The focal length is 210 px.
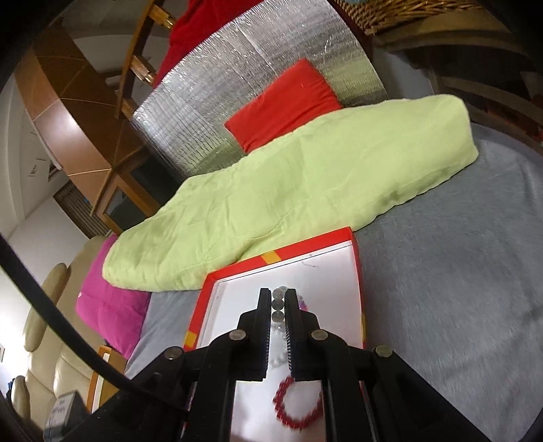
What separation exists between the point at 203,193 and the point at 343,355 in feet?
1.786

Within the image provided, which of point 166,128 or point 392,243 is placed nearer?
point 392,243

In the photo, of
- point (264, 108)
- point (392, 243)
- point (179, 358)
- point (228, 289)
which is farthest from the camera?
point (264, 108)

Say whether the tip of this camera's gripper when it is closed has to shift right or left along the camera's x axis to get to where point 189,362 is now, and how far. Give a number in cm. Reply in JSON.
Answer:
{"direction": "left", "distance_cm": 3.4}

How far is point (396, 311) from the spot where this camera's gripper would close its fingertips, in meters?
0.130

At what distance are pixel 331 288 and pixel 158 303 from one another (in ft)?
1.516

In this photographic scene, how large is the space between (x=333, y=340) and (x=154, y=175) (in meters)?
1.062

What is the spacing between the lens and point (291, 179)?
0.328m

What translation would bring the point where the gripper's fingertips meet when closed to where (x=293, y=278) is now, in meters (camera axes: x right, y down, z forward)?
(0.023, 0.016, 0.147)

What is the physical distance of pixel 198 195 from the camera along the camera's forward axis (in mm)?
543

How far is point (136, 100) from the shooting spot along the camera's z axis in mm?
745

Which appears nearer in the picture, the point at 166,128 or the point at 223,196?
the point at 223,196

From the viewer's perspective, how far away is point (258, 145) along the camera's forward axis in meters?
0.709

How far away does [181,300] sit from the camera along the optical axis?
42.7 cm

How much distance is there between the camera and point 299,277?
272 millimetres

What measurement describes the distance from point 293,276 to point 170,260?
0.257m

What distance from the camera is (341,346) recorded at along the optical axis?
0.070m

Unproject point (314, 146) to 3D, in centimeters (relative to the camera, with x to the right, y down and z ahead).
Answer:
(6.4, -15.3, 31.4)

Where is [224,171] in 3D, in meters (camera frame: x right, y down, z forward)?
(-0.162, -0.216, 0.624)

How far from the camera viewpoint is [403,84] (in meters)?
0.532

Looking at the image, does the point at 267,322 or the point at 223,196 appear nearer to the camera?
the point at 267,322

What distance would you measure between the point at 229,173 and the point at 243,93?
1.240ft

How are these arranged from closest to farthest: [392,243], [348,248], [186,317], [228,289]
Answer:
[392,243] < [348,248] < [228,289] < [186,317]

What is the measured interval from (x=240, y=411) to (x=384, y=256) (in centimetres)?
25.0

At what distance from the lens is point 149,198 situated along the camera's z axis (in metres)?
0.821

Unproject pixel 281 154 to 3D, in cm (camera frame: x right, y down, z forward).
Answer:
(1.1, -15.3, 35.2)

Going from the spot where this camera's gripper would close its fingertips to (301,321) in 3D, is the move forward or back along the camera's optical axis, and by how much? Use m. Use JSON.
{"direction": "back", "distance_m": 0.039}
